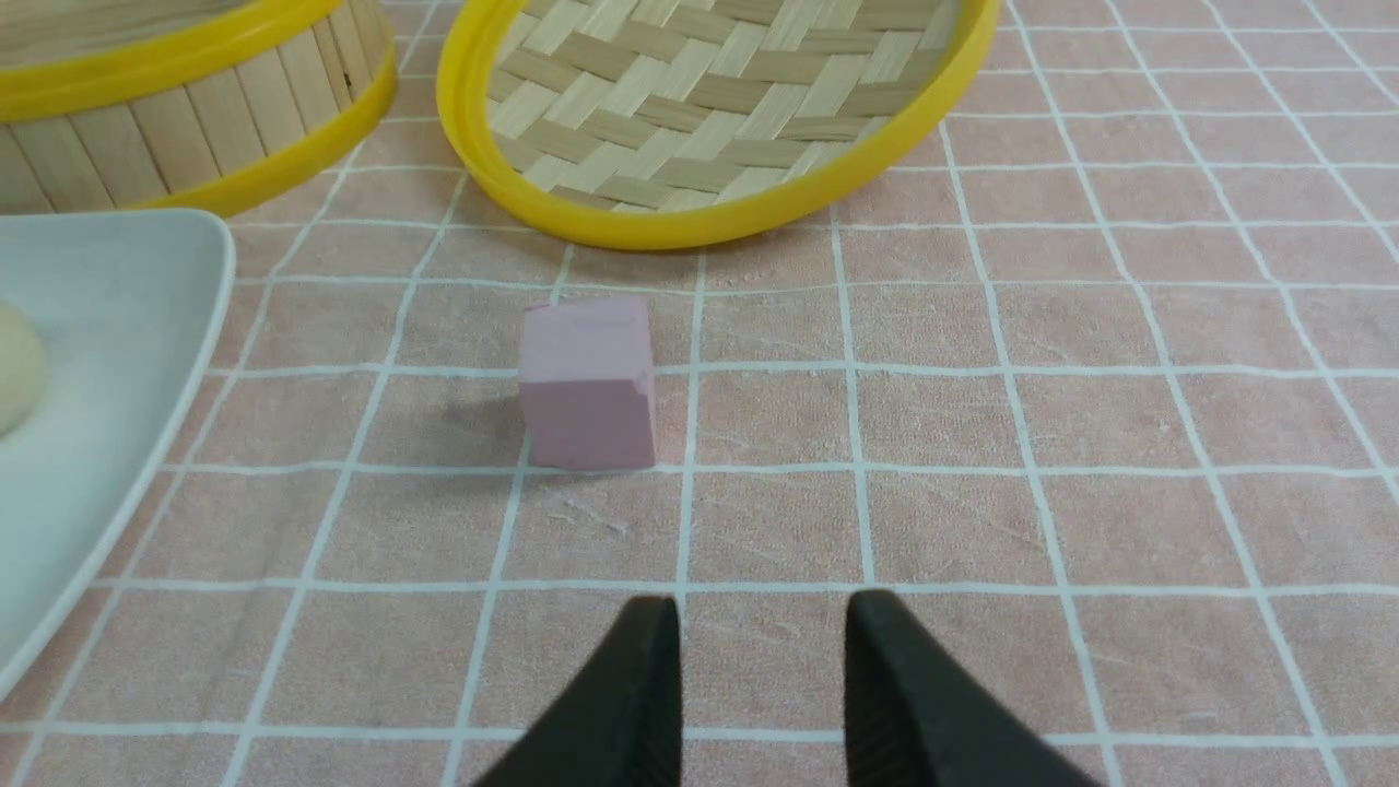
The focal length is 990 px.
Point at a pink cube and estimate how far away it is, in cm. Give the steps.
Position in the image: (585, 337)
Opposite edges: (582, 300), (591, 470)
Apparent span = √((591 − 582)² + (470 − 300)²) = 170 px
Actual span ≈ 4.8 cm
Distance from the camera = focal length × actual span ÷ apparent span = 990 × 4.8 ÷ 170 = 28.0 cm
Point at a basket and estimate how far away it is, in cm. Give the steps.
Position in the image: (662, 124)
Opposite edges: (444, 125), (935, 125)
Apparent span = 935 − 444 = 491 px
Actual span ≈ 19.3 cm
Distance from the camera = focal length × actual span ÷ apparent span = 990 × 19.3 ÷ 491 = 38.9 cm
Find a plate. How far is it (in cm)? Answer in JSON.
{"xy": [114, 277], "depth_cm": 33.8}
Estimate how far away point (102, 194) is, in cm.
35.6
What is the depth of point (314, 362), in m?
0.320
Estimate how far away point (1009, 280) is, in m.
0.341
